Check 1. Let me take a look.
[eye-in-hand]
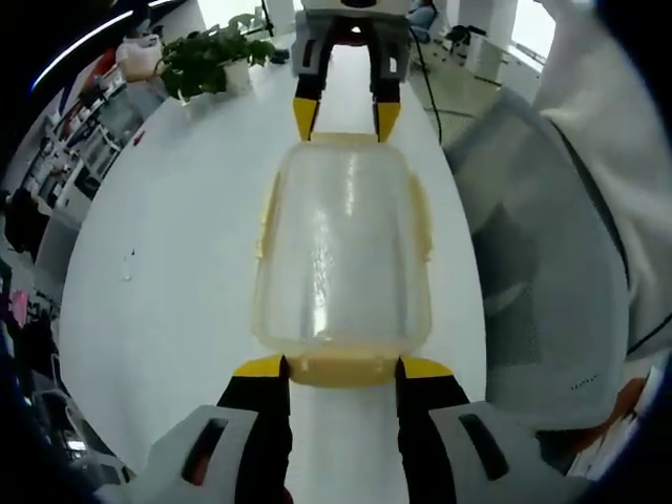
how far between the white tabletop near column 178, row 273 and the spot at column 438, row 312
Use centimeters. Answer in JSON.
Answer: {"value_cm": 36.6}
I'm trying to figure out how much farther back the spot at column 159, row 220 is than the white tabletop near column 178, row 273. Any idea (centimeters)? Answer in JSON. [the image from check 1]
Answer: {"value_cm": 4.8}
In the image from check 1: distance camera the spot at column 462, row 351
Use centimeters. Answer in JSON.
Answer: {"value_cm": 21.3}
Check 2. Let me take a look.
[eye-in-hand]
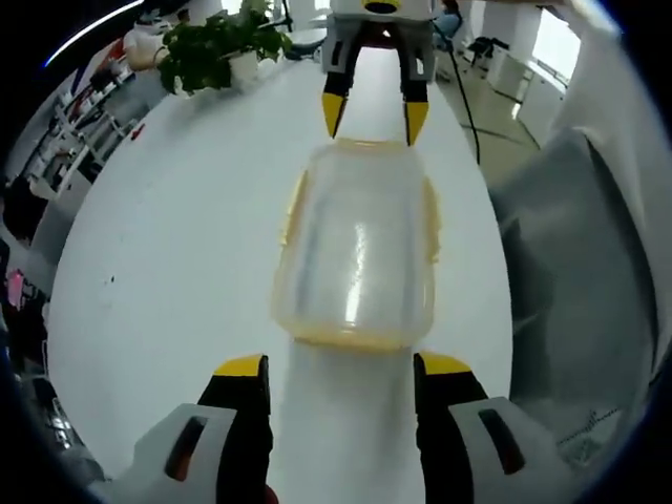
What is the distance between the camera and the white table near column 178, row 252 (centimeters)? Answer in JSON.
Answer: {"value_cm": 24.3}
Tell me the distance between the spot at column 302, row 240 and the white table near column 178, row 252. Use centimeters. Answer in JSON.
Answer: {"value_cm": 17.7}
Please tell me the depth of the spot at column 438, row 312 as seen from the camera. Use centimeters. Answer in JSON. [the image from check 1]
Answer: {"value_cm": 23.5}
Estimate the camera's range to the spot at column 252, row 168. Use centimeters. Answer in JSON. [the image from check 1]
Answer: {"value_cm": 34.8}
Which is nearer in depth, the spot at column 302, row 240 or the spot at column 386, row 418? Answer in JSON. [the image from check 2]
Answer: {"value": "spot at column 386, row 418"}
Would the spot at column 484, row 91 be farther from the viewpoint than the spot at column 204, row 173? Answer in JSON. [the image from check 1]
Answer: {"value": true}
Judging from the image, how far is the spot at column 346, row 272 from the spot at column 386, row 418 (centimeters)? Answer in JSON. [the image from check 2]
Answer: {"value_cm": 15.1}
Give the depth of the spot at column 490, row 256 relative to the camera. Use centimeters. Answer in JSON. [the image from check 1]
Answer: {"value_cm": 26.3}
